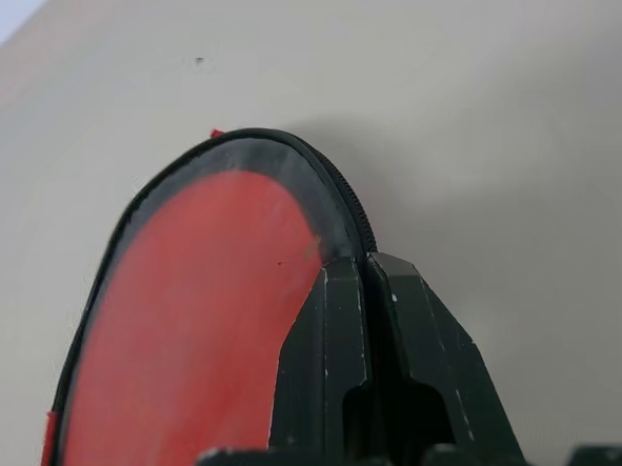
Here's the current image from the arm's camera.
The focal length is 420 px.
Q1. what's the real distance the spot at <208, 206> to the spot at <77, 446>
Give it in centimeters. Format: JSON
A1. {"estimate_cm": 12.4}

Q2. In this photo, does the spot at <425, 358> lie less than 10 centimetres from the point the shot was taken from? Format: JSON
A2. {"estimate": true}

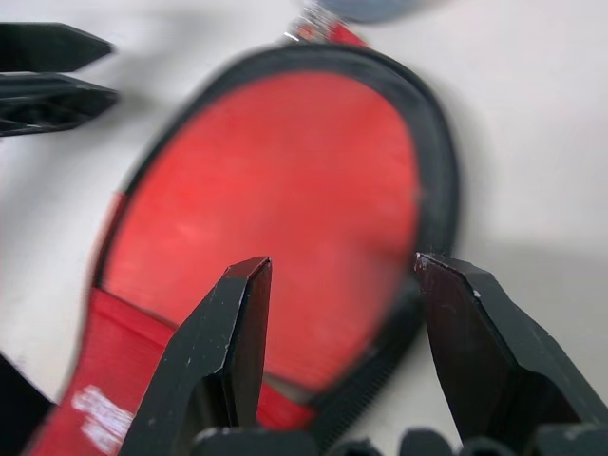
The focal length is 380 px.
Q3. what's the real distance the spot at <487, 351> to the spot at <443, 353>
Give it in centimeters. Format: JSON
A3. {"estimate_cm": 1.8}

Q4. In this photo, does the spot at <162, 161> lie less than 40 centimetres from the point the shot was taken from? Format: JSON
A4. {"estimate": true}

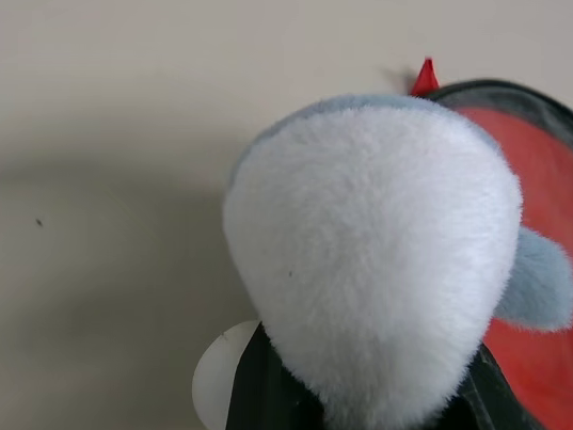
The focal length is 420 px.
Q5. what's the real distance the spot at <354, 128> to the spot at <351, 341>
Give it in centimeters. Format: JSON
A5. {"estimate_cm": 3.0}

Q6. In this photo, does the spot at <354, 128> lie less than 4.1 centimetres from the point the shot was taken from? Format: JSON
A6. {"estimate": false}

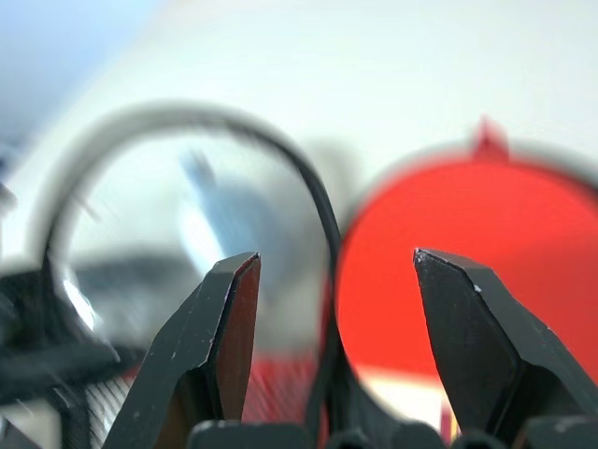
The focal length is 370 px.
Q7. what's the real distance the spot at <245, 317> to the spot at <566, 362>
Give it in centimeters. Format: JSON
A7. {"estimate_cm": 6.0}

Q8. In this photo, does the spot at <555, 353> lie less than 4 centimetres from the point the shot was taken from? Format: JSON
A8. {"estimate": false}

